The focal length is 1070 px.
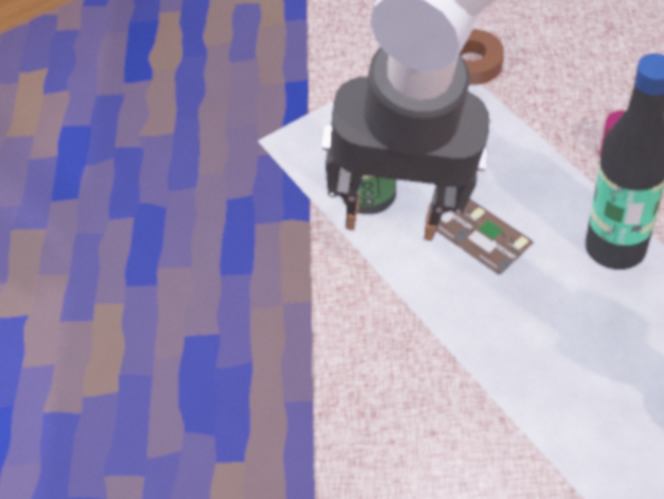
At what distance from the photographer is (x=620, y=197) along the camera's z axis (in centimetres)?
90.8

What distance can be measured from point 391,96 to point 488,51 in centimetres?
50.1

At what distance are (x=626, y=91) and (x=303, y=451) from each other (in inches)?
35.17

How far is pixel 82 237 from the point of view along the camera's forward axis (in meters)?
2.082

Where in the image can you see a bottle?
(632, 170)

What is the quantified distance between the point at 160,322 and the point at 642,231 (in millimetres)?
1174

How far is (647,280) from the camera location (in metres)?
0.977

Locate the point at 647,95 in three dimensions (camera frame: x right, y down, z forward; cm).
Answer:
(24.8, -12.2, 82.9)

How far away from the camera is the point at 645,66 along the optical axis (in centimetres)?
82.2

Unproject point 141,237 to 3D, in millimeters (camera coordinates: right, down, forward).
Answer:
(-365, -23, 2071)

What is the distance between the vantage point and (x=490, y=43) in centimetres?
115.7

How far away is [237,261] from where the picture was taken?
201.8cm

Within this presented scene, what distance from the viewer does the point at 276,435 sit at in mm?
1790

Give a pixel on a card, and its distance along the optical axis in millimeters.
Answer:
(485,237), 1021 millimeters

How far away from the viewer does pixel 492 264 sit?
1001mm
